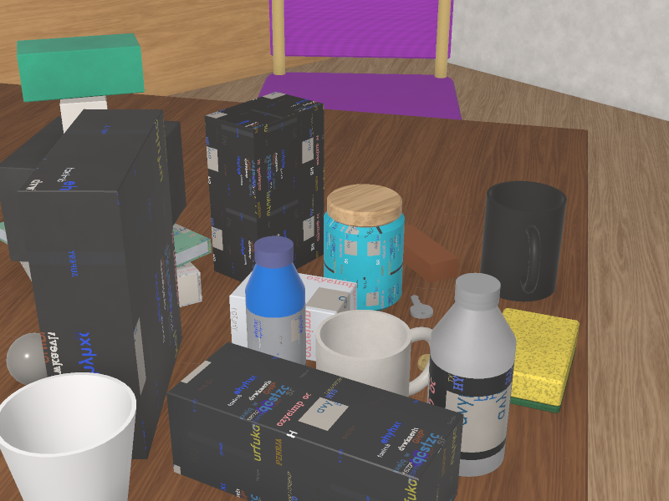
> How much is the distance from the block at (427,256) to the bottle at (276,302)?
26.3 centimeters
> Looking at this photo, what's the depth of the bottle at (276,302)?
69.9 centimeters
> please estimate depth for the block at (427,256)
92.0 centimeters
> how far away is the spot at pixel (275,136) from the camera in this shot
85.1 centimeters
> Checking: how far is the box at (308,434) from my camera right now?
58.5 centimeters
